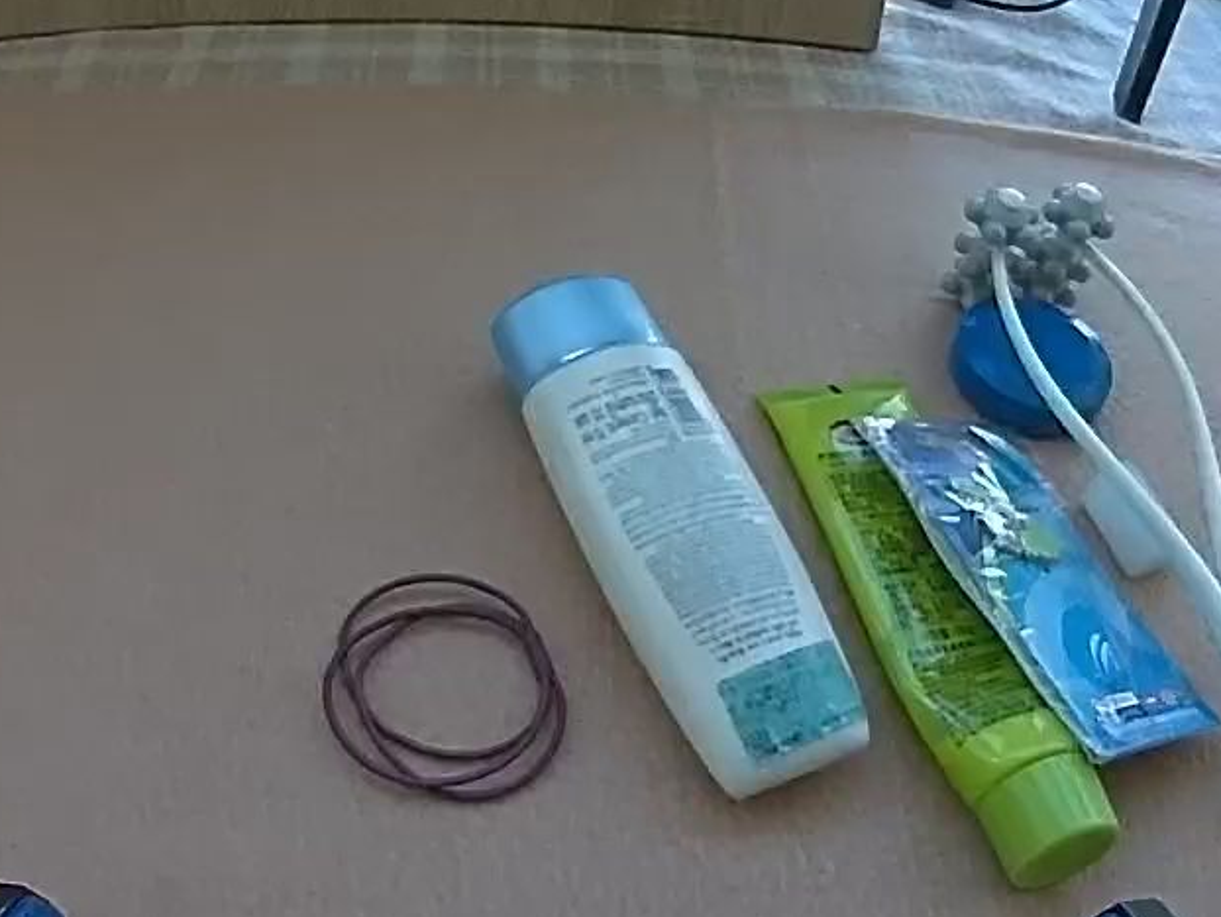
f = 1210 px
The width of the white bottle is 4.4 cm.
